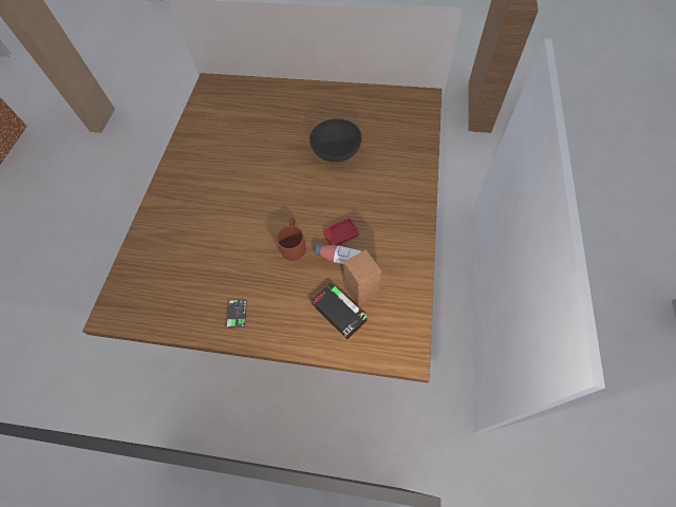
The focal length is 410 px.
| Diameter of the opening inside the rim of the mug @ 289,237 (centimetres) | 6.6 |
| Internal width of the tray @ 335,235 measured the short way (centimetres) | 4.8 |
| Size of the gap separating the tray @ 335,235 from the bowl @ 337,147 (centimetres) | 18.7 |
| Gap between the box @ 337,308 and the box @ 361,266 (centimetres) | 1.2 |
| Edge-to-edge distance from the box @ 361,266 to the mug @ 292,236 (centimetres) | 14.5 |
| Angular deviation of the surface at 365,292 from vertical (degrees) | 0 |
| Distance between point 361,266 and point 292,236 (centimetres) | 27.3 |
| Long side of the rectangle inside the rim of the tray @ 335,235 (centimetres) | 7.6 |
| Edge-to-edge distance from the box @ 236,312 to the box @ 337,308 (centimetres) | 16.6 |
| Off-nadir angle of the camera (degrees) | 29 |
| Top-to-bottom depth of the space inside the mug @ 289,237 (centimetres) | 6.2 |
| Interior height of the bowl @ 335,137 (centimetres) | 5.4 |
